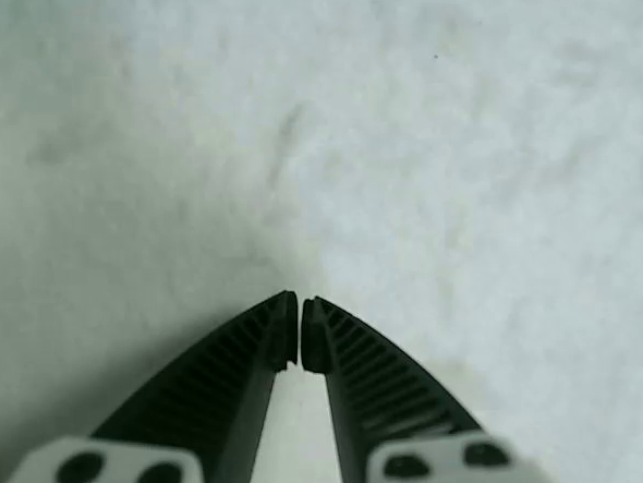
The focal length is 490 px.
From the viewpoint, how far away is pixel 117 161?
0.152 meters

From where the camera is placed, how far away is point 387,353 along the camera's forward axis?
0.108 metres

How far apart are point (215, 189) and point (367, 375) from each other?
0.276 feet

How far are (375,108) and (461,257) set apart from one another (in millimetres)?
63

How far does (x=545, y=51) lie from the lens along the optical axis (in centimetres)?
18.5

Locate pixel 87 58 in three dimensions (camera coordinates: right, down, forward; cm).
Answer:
(-7.1, -5.5, 14.9)

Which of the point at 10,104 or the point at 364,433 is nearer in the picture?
the point at 364,433

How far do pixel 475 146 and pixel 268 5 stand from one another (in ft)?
0.291

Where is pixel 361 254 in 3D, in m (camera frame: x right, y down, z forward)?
(0.014, 0.005, 0.171)

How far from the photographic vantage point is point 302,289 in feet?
0.542

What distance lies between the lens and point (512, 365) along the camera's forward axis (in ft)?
0.615

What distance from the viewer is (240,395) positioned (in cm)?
9.6

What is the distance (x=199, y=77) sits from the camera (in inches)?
6.18

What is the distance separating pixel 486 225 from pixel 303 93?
8.3cm

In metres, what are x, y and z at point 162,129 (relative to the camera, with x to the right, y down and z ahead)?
(-0.050, -0.035, 0.154)

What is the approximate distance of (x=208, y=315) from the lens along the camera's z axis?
15.7 cm

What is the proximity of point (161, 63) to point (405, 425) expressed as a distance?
0.421 feet

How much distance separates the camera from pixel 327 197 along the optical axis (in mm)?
168

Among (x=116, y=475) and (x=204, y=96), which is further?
(x=204, y=96)

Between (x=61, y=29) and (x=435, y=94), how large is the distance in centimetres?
12.4

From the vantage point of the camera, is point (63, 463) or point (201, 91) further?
point (201, 91)
